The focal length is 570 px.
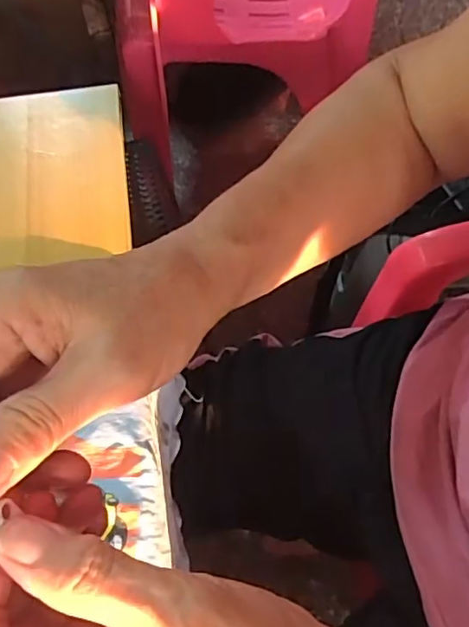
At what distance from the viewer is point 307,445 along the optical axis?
477 mm

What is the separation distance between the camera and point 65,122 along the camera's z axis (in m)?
0.463

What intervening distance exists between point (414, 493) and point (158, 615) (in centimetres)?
26.1

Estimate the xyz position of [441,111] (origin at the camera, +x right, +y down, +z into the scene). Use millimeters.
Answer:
(111, -108, 319)

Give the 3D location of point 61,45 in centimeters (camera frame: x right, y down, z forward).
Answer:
(-34.6, -52.8, 114.4)

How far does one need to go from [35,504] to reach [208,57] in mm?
782

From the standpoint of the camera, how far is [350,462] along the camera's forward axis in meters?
0.470

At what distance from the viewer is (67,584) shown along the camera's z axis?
16.6 centimetres

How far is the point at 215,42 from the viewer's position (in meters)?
0.818

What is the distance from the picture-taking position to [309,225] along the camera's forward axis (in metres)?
0.291

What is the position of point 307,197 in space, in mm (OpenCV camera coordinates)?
(35, -56, 286)

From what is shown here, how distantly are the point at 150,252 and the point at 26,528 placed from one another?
0.107m

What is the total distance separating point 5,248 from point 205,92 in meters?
0.764

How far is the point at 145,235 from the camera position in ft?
2.169

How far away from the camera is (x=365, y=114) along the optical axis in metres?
0.325

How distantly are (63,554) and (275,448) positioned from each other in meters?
0.319

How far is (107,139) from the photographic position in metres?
0.456
